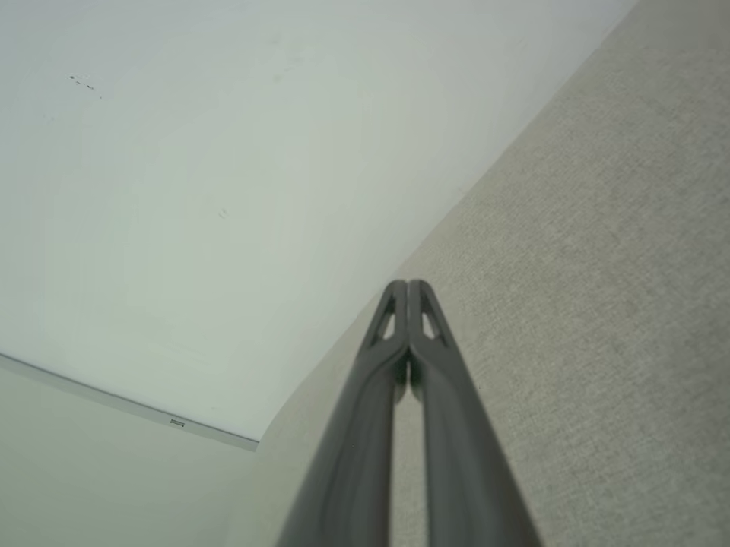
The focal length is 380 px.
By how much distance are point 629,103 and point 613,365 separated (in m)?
0.188

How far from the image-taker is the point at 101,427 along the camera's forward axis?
0.985 m

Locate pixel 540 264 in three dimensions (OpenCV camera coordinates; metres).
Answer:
(0.114, -0.007, 0.233)

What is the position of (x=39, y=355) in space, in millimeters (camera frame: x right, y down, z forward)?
(-783, 197, 950)

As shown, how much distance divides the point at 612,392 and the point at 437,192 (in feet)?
1.568

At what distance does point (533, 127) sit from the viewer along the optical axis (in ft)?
1.151

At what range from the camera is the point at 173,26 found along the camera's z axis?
50.0 centimetres

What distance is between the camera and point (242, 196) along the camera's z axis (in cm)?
64.0

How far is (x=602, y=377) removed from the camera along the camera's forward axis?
161mm

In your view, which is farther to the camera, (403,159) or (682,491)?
(403,159)

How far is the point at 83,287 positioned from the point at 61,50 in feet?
1.503

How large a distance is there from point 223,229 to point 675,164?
0.654m

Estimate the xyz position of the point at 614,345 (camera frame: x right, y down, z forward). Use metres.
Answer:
(0.116, 0.034, 0.162)

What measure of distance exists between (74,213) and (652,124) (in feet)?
2.772

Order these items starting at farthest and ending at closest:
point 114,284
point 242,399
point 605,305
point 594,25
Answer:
1. point 242,399
2. point 114,284
3. point 594,25
4. point 605,305

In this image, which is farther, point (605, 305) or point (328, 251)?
point (328, 251)

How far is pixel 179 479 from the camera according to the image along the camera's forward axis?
1006mm

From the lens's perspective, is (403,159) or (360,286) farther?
(360,286)

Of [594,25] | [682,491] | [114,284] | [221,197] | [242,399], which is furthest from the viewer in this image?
[242,399]

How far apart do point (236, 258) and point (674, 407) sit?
2.278 feet

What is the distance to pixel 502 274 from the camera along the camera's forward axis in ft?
0.867

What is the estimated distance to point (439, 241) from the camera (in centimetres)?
40.9

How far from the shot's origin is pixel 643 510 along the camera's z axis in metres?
0.126
